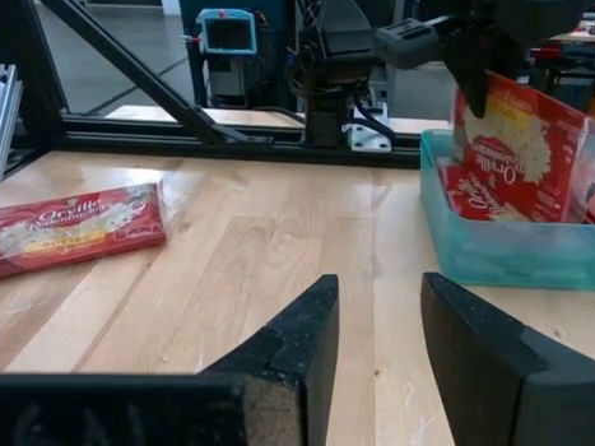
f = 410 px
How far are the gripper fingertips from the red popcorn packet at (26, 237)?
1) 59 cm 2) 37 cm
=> 2) 37 cm
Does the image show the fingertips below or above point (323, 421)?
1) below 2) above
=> 2) above
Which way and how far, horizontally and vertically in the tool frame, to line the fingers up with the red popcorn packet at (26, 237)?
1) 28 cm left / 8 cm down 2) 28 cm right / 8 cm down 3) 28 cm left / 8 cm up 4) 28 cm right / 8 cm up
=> 1) 28 cm left / 8 cm down
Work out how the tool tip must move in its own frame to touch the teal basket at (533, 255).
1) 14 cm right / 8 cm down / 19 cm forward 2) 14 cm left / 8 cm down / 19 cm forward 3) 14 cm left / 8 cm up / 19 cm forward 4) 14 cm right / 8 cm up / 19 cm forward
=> 1) 14 cm right / 8 cm down / 19 cm forward
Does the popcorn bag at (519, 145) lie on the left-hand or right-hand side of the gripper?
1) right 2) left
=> 1) right
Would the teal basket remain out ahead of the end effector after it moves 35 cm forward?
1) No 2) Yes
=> 1) No
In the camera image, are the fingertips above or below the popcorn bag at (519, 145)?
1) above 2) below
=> 2) below
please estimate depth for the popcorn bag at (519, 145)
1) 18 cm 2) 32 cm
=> 2) 32 cm
